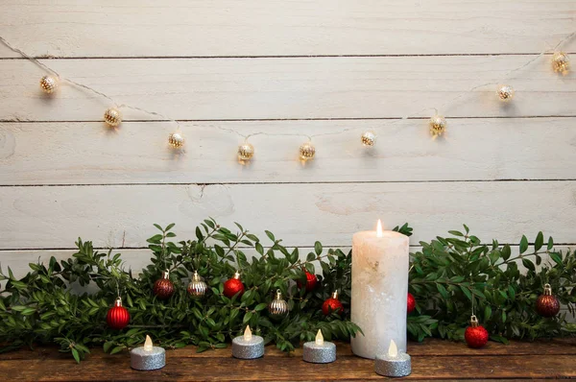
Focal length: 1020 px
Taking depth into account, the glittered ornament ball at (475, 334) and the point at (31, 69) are 0.65 meters apart.
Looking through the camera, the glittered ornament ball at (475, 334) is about 1.20 meters away.
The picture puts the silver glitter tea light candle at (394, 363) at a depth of 1.11 meters.
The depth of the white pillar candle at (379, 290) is 1.17 meters.
